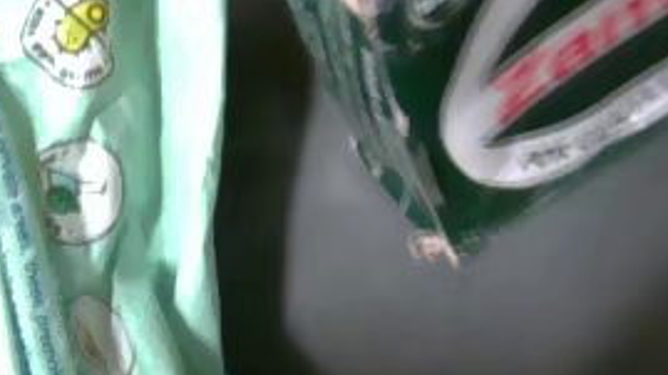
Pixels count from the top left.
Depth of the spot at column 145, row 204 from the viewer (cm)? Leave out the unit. 9.1
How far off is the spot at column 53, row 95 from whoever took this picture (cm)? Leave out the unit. 8.6
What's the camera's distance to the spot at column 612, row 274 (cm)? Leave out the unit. 12.2
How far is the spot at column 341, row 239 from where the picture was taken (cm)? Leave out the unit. 12.2
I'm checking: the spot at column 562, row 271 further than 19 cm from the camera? No.
